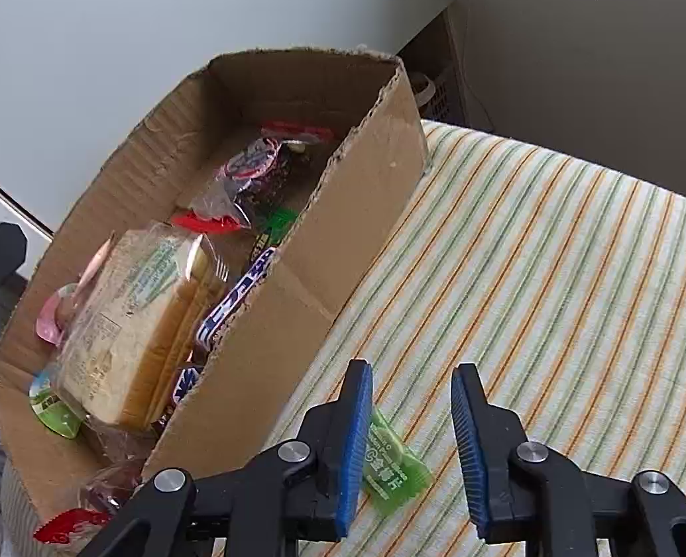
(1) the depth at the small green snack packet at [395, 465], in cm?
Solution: 14.1 centimetres
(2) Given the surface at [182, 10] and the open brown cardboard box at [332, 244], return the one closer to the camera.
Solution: The open brown cardboard box at [332, 244]
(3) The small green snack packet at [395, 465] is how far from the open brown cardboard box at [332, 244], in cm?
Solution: 8.7 centimetres
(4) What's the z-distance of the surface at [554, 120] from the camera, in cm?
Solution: 61.1 centimetres
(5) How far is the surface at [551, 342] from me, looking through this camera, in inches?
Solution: 5.6 inches
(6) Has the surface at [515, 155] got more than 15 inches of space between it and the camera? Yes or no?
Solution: No
